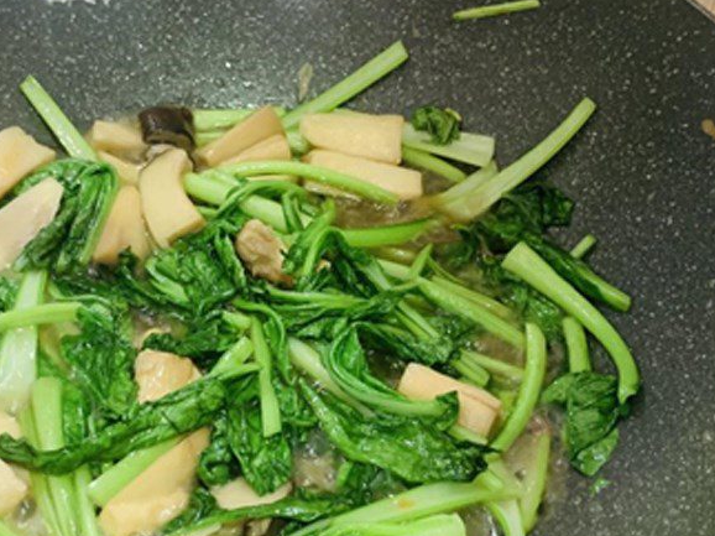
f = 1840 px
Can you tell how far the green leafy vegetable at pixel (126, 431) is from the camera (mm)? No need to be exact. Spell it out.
five hundred two millimetres

